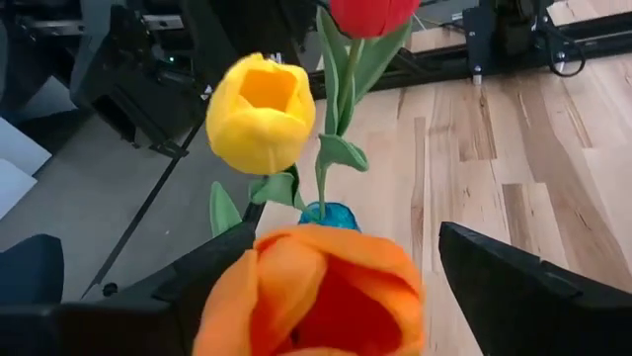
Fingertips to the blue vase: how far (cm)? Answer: 20.4 centimeters
